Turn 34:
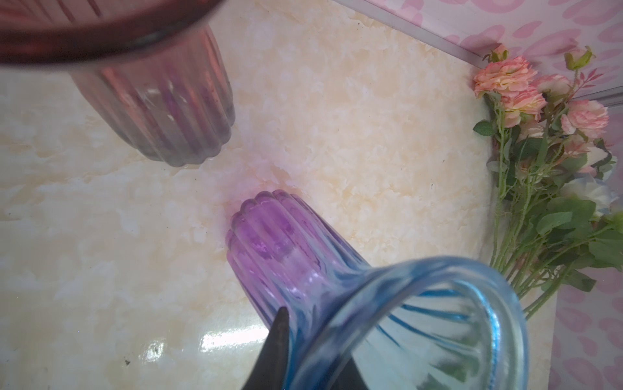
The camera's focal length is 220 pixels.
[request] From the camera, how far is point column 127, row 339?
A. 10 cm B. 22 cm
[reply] B.
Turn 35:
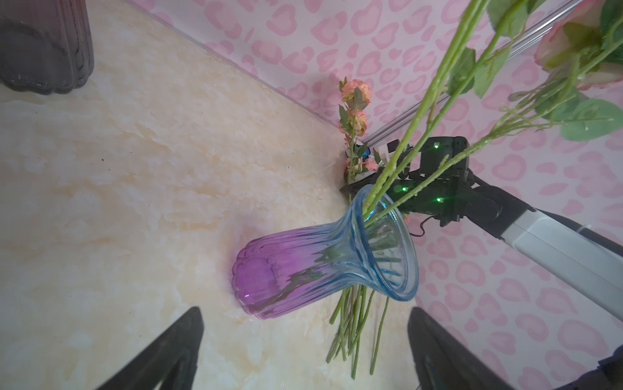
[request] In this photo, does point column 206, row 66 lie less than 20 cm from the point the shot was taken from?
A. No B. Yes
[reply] A.
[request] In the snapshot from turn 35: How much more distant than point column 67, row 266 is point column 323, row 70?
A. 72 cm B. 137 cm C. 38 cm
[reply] C.
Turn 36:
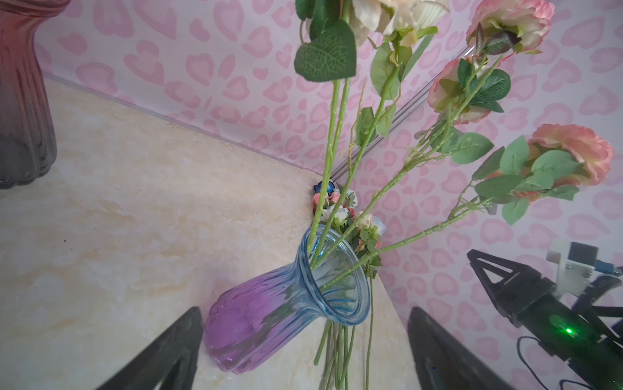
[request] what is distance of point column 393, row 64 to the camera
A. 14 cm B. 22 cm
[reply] B.
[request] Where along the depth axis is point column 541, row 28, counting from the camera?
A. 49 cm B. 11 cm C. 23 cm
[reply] C.
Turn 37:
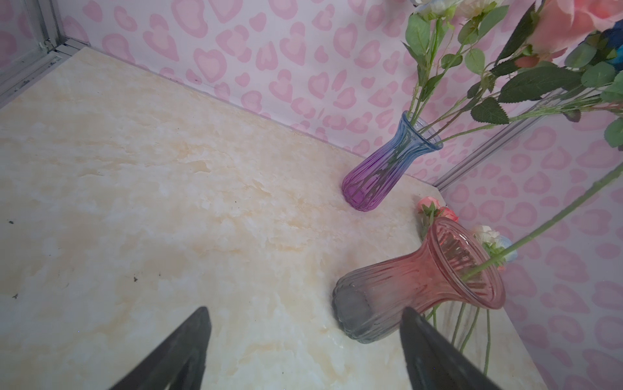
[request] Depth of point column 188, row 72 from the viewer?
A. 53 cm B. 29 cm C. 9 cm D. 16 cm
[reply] A.
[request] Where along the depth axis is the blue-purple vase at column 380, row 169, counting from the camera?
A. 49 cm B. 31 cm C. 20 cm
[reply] A.
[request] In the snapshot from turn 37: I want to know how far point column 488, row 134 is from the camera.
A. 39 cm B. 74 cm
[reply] B.
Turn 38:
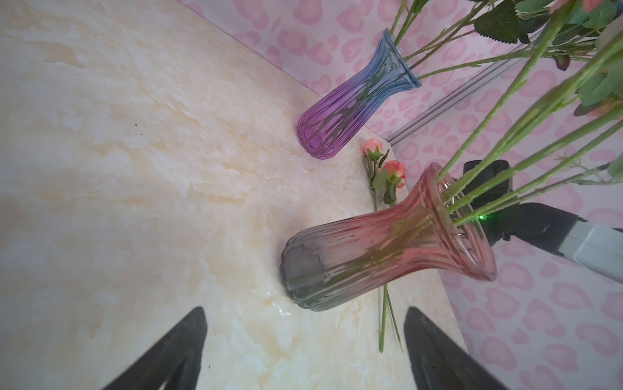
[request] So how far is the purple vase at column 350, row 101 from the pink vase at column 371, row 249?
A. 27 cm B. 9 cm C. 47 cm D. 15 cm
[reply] A.
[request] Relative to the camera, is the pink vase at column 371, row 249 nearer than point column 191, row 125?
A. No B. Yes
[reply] B.
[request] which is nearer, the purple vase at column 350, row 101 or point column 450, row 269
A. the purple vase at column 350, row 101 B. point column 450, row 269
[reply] B.
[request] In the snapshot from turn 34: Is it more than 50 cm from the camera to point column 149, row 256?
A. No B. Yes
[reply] A.
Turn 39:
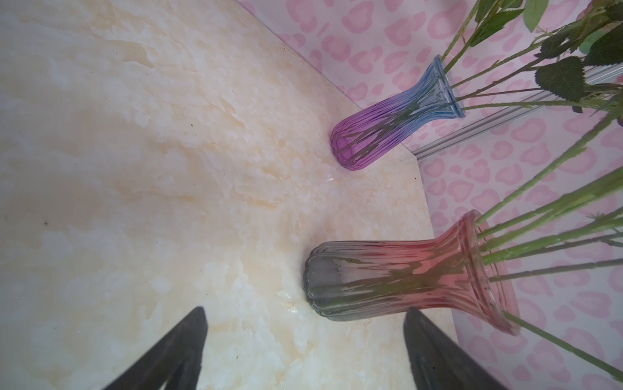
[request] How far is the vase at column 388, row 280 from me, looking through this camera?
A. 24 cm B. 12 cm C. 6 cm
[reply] A.
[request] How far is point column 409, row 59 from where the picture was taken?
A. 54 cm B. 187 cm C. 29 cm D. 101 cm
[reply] A.
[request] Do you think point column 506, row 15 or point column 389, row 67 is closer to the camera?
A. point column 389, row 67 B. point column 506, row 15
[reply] B.
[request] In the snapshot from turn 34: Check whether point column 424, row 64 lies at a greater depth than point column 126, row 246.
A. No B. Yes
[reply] B.
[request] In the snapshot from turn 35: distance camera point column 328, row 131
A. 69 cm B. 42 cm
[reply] A.
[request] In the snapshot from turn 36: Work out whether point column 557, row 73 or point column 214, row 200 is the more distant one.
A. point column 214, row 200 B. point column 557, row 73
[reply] B.
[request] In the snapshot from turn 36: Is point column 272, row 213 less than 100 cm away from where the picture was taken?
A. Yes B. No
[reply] A.
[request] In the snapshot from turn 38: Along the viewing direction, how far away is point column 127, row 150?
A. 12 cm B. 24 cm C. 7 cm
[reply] B.
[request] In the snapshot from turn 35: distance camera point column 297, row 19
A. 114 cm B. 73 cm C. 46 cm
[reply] C.
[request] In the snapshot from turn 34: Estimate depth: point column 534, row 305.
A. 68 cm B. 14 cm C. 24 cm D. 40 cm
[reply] D.
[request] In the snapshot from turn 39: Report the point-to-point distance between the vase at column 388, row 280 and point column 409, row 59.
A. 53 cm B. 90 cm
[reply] A.
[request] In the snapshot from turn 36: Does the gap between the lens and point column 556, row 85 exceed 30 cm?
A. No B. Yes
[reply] B.
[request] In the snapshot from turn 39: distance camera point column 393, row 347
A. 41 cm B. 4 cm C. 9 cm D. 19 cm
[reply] A.
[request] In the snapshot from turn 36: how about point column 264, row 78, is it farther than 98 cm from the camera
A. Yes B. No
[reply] B.
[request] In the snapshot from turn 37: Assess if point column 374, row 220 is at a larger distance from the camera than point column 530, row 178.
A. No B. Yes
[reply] A.
